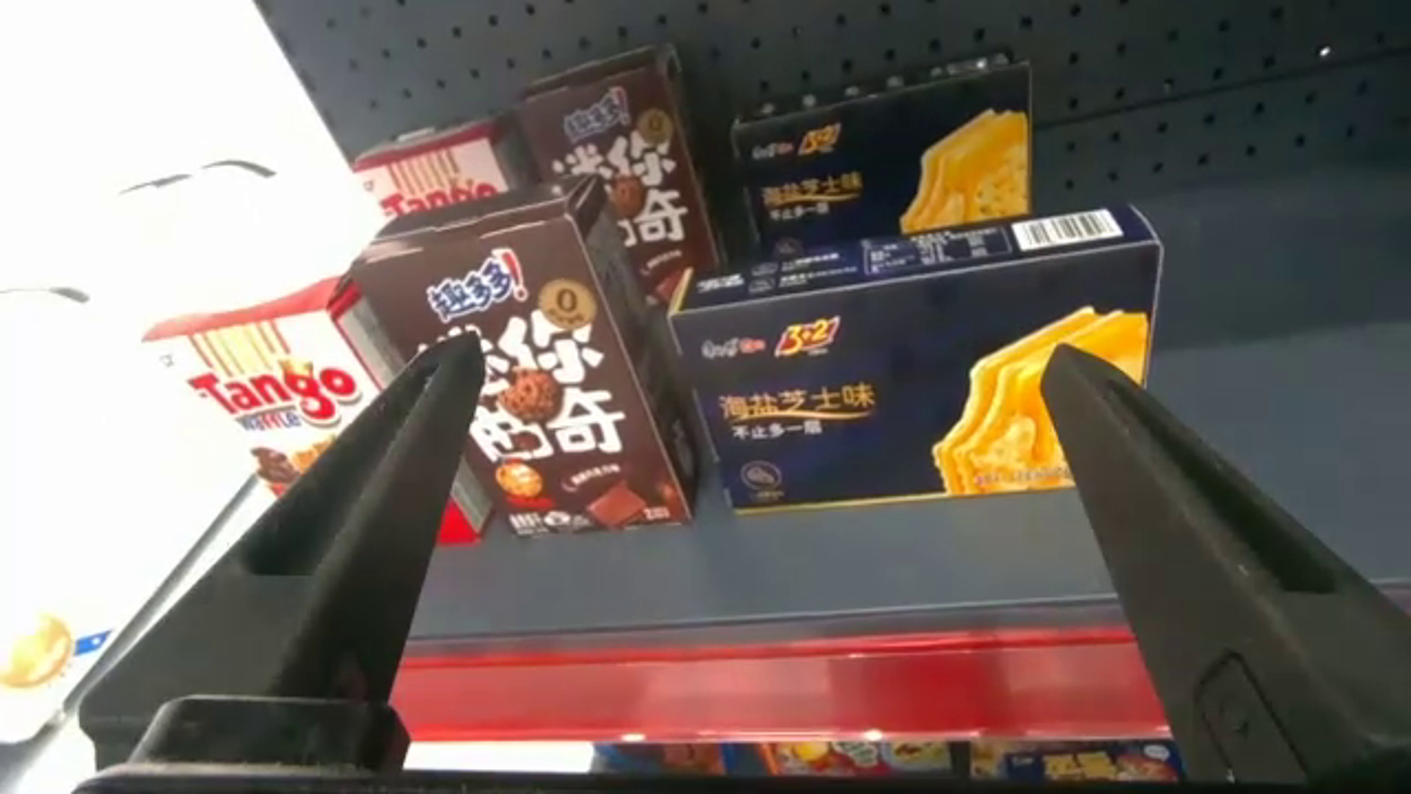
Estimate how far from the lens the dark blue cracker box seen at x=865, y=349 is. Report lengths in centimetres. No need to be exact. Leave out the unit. 26
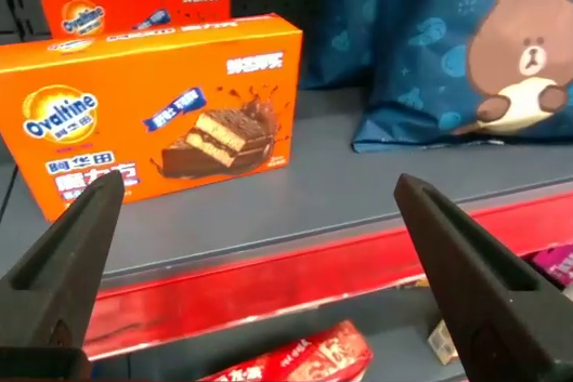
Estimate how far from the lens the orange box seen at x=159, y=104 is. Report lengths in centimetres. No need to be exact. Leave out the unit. 24
